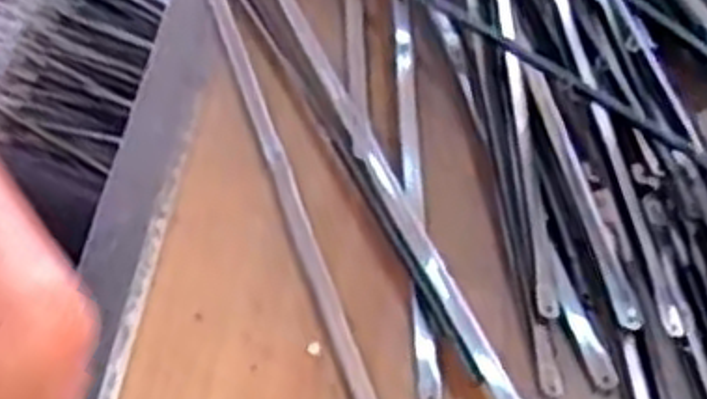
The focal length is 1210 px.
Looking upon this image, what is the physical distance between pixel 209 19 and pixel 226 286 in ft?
0.273

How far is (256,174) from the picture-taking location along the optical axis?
0.294m

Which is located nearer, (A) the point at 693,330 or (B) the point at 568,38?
(A) the point at 693,330

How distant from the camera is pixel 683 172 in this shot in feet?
0.931

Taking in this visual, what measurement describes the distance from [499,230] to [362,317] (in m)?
0.038

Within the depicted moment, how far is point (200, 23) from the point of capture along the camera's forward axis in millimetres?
322

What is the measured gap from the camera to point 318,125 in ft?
0.984

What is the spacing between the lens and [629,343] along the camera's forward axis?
0.857 ft

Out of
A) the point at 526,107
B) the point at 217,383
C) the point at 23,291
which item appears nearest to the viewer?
the point at 23,291

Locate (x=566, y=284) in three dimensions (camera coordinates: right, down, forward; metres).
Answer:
(0.047, 0.019, 0.273)

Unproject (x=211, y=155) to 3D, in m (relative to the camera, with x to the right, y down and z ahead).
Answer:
(-0.035, -0.011, 0.297)

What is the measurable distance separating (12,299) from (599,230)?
0.142m

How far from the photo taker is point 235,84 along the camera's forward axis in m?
0.311

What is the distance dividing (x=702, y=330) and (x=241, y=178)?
0.110m

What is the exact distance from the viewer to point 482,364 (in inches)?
10.10

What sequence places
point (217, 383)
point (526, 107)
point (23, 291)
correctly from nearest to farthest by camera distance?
point (23, 291)
point (217, 383)
point (526, 107)

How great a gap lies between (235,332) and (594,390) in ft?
0.256

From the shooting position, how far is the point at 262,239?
283 mm

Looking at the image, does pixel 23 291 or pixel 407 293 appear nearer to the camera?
pixel 23 291

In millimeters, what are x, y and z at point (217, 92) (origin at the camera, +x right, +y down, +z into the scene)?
(-35, -28, 311)

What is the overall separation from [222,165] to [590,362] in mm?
98

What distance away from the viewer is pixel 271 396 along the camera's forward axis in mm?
261

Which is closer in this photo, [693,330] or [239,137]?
[693,330]
